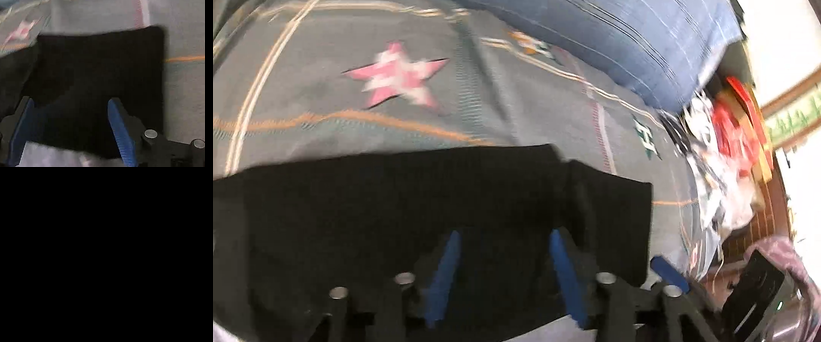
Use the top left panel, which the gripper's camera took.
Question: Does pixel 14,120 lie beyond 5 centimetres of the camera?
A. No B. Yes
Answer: B. Yes

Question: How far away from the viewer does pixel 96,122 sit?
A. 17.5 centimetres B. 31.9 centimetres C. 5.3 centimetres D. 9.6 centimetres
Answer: A. 17.5 centimetres

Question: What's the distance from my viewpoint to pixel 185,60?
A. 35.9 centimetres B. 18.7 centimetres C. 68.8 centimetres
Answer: B. 18.7 centimetres

